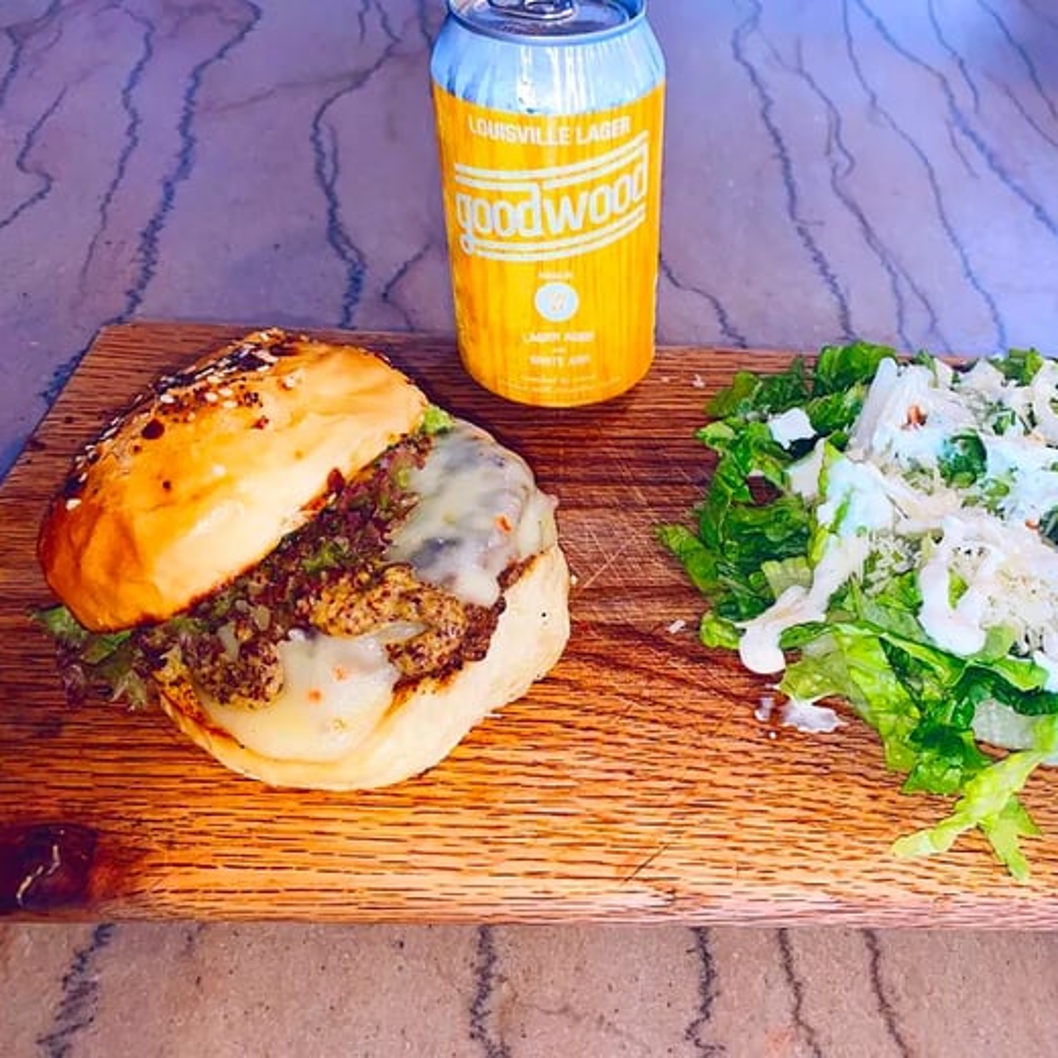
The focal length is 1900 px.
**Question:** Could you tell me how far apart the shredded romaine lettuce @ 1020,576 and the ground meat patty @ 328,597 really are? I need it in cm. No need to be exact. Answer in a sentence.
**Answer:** The segment joining the shredded romaine lettuce @ 1020,576 and the ground meat patty @ 328,597 has a length of 18 cm.

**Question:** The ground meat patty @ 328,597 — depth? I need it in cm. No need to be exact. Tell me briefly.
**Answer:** The depth of the ground meat patty @ 328,597 is 47 cm.

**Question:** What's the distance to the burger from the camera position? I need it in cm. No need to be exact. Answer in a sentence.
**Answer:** Seen from the camera, the burger lies at a depth of 48 cm.

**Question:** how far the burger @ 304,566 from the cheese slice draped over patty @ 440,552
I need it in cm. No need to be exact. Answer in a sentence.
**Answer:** A string stretched from the burger @ 304,566 to the cheese slice draped over patty @ 440,552 would measure 3 cm.

